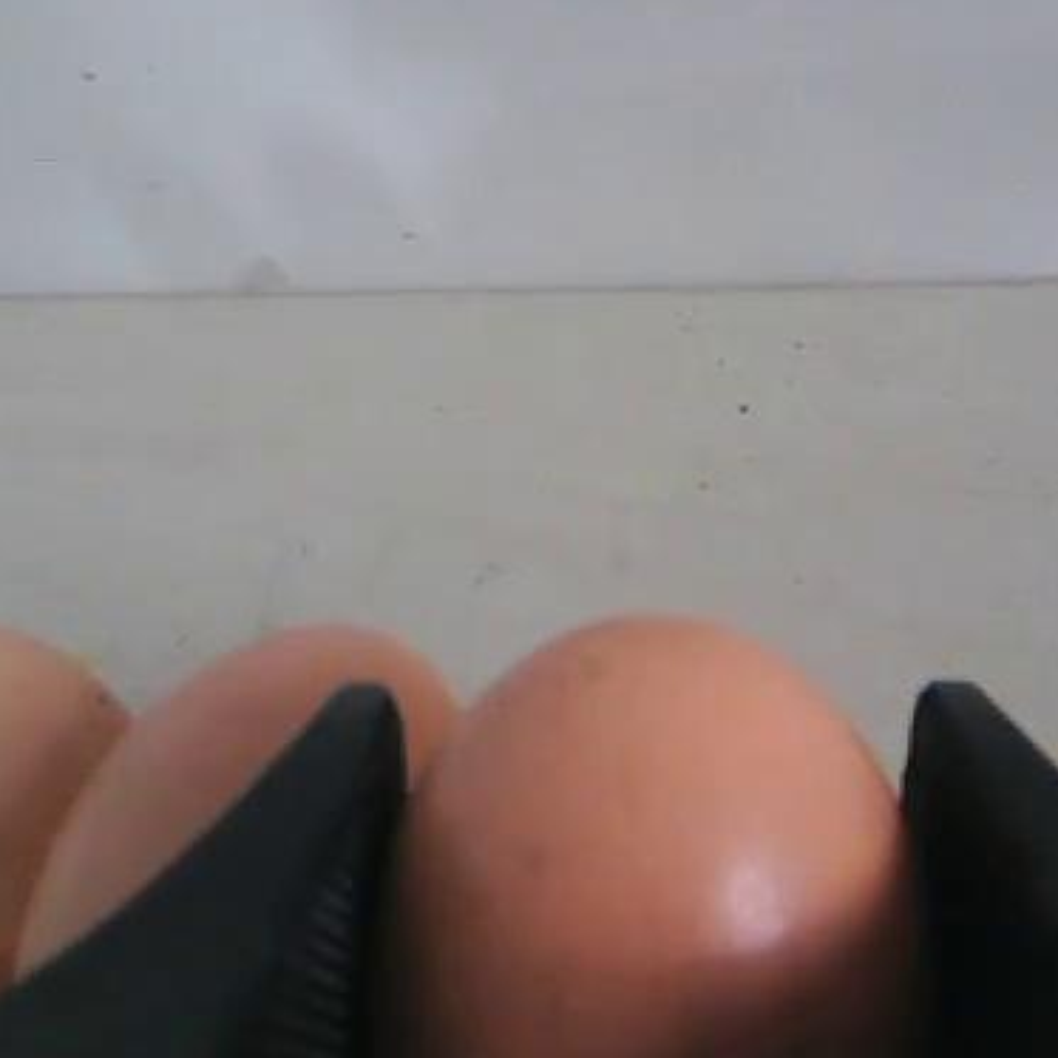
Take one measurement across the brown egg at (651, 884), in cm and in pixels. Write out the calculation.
Actual span ≈ 3.7 cm
Edge pixels: (392, 884), (914, 884)
Span in the image = 914 - 392 = 522 px
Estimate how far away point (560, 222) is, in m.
0.300
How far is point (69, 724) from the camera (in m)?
0.168
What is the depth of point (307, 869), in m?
0.088
